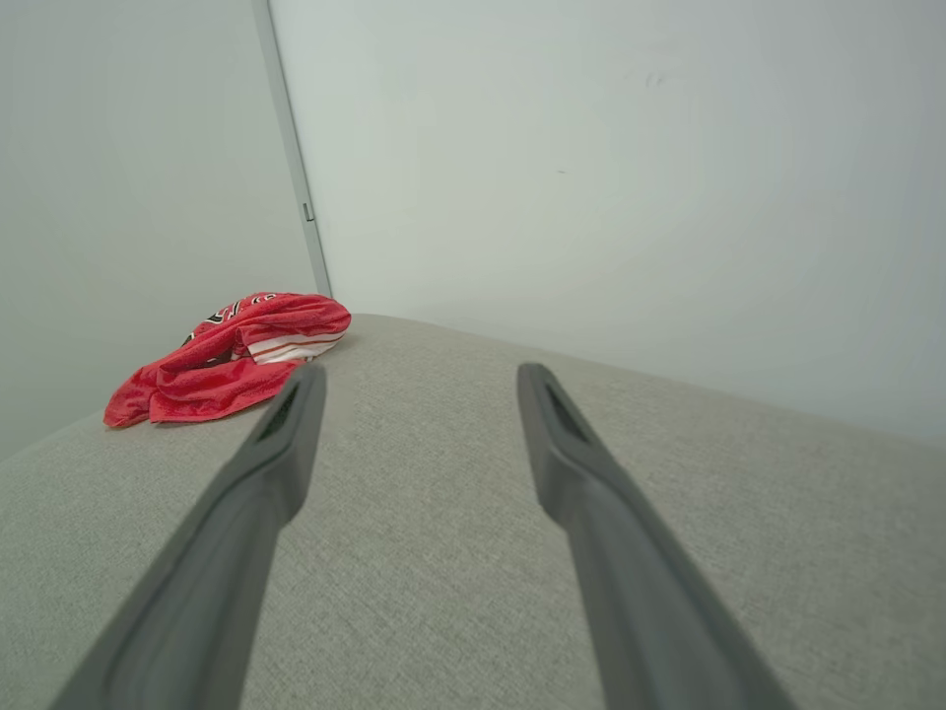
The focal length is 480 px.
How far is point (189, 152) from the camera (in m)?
0.794
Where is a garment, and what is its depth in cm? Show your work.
Pixel: (231, 364)
Opposite edges: (144, 421), (330, 298)
Span in pixels = sqrt((330 - 144)^2 + (421 - 298)^2) = 223 px
Actual span ≈ 21.9 cm
Distance from the camera = focal length * actual span / span in pixels = 480 * 21.9 / 223 = 47.1 cm
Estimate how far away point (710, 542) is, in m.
0.251
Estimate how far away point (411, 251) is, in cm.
82.8
